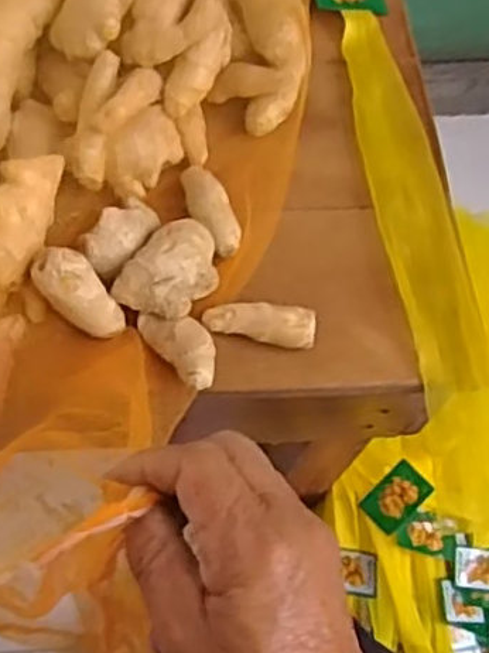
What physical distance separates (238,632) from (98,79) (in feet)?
1.11

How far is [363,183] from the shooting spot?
0.55m

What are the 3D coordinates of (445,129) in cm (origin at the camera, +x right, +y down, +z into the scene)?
(28.6, -28.6, 123.7)

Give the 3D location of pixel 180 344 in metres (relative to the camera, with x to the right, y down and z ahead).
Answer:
(-0.036, 0.009, 0.460)

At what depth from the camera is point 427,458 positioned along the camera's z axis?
90.0cm

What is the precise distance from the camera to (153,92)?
512 mm

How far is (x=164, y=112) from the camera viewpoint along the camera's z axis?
1.709 feet

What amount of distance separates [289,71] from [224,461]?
1.060 ft

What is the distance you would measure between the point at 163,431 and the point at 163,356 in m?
0.04

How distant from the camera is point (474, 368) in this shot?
0.50 m

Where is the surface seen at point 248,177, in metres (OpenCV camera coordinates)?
(0.001, -0.092, 0.517)

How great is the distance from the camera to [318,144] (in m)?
0.57

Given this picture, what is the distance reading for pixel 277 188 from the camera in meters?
0.52

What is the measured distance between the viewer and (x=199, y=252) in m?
0.48

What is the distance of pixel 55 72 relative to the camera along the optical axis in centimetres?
52.4
